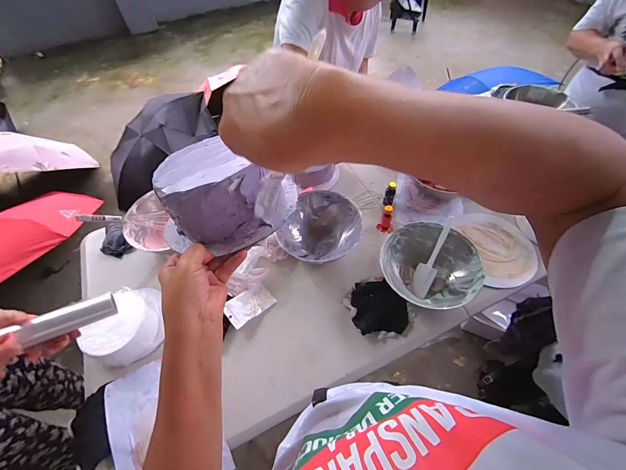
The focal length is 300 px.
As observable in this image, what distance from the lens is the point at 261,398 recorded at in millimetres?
691

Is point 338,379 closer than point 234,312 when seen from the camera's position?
Yes

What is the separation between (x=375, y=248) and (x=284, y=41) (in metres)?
0.639

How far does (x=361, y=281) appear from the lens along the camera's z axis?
842 millimetres

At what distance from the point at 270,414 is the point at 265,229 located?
1.633 ft

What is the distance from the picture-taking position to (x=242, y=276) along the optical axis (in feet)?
2.607

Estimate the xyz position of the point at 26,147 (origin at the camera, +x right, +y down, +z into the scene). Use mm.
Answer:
(-1703, -517, 1791)

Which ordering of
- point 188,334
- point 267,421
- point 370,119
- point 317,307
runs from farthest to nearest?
point 317,307, point 267,421, point 188,334, point 370,119

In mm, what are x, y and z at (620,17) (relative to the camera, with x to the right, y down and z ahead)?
(1130, -800, 1105)

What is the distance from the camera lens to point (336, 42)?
3.204ft

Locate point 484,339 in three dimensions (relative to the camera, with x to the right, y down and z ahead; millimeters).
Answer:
(848, 514, 1486)

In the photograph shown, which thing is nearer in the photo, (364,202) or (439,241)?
(439,241)

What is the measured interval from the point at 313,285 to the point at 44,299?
1885 millimetres

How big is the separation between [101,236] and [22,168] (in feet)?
4.291

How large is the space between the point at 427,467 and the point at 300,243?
0.730 metres

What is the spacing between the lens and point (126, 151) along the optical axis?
82.33 inches

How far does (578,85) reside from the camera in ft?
4.319

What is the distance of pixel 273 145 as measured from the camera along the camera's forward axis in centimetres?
19.3

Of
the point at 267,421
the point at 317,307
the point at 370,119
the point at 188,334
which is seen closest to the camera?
the point at 370,119

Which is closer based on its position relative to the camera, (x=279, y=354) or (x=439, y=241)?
(x=279, y=354)

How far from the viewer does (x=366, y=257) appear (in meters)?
0.949

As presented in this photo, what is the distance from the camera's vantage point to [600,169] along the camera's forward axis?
0.217 m

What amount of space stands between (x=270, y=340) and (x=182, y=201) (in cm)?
50.4
